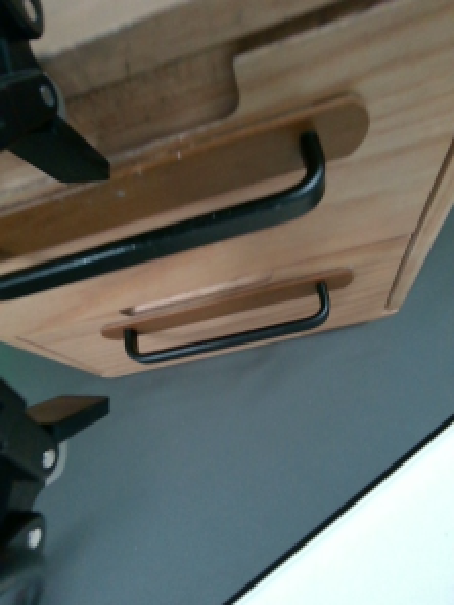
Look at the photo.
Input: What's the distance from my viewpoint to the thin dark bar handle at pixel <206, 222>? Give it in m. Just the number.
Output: 0.139
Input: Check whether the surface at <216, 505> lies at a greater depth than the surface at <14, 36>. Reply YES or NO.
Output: YES
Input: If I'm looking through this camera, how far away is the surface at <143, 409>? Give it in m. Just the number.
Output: 0.423
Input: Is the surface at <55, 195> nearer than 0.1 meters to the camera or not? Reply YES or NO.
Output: NO
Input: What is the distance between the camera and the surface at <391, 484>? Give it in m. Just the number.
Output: 0.331
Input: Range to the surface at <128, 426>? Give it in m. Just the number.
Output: 0.420
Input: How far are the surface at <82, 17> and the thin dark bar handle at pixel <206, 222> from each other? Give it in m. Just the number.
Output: 0.073
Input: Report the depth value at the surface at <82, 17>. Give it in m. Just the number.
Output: 0.111
